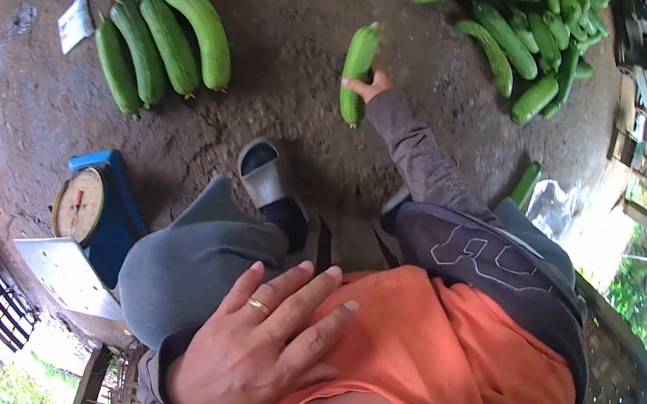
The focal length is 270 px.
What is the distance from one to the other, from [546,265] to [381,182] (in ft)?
1.562

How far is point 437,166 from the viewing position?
362 mm

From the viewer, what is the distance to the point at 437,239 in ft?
1.087

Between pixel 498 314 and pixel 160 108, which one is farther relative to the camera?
pixel 160 108

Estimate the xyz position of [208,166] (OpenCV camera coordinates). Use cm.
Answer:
(-25.5, -7.7, 54.4)

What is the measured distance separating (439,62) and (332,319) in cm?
58.0

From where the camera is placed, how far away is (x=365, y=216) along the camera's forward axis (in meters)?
0.679

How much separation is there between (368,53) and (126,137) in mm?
536

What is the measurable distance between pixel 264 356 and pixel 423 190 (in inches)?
12.55

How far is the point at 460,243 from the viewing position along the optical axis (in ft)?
0.973

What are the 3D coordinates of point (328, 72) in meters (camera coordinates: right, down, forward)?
(0.011, -0.255, 0.480)

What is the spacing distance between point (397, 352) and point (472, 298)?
0.085m

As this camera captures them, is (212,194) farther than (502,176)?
No

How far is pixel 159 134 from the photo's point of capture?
479 millimetres

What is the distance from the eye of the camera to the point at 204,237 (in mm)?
233

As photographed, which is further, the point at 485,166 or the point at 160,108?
the point at 485,166

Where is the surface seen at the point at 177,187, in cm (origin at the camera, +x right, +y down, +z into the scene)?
(-34.4, -2.9, 55.8)

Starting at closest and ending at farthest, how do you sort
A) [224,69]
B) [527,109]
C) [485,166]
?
[224,69] → [527,109] → [485,166]

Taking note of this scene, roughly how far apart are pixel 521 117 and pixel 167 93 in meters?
0.862

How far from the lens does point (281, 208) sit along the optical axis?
21.26 inches

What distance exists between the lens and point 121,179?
506mm

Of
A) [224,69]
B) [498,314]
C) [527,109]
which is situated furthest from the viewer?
[527,109]

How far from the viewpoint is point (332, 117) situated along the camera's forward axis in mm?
534
